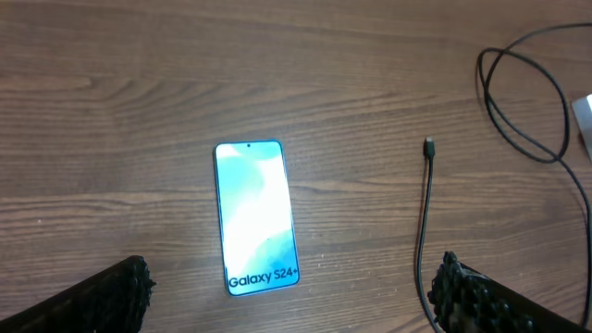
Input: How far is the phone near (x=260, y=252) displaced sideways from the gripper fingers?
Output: It's 3.7cm left.
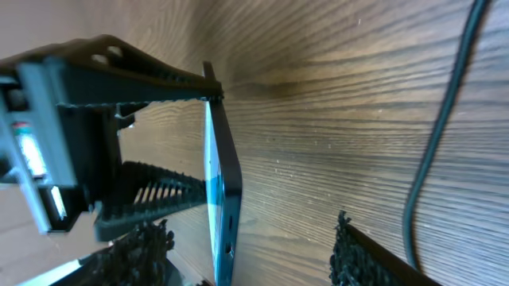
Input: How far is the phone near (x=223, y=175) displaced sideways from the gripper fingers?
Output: It's 1.0cm left.
